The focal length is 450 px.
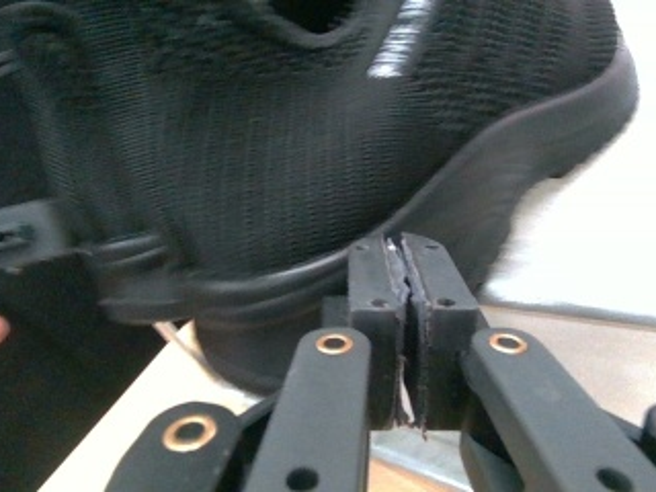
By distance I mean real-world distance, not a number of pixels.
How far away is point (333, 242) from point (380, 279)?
3.4 cm

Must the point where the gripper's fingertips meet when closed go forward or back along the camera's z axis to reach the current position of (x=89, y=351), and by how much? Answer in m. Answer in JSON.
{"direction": "forward", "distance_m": 1.114}

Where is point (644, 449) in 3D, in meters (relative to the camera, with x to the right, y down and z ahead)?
(0.041, 0.026, 0.055)

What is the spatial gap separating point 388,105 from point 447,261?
5.9 cm

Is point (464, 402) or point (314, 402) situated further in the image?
point (464, 402)

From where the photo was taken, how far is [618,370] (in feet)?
0.942

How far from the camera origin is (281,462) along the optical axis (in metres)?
0.050

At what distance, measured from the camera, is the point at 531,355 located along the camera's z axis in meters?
0.067

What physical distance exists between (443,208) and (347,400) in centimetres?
8.1

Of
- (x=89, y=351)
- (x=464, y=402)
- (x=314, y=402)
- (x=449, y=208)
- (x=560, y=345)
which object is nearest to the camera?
(x=314, y=402)

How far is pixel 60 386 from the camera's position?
3.912 ft

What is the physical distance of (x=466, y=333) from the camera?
0.078m

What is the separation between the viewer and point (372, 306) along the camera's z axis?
0.080 metres

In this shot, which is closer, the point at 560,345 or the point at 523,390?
the point at 523,390

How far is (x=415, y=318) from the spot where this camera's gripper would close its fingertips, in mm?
30

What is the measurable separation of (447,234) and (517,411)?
0.080m

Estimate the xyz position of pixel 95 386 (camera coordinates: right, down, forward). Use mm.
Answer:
(-634, 384, 1252)

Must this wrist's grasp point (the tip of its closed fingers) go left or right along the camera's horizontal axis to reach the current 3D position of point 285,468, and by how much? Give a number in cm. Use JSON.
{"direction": "left", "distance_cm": 2.0}

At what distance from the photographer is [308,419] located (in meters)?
0.057

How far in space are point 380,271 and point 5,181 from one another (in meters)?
1.152

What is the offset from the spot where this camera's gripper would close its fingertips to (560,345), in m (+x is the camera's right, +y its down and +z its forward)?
(0.156, 0.067, 0.207)

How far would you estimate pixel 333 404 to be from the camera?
59 mm

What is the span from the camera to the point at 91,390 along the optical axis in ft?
4.084

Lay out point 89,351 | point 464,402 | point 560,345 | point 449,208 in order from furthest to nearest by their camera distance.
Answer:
point 89,351, point 560,345, point 449,208, point 464,402

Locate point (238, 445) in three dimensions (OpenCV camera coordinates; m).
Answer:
(-0.011, 0.025, 0.057)

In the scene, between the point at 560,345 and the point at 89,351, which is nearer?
the point at 560,345
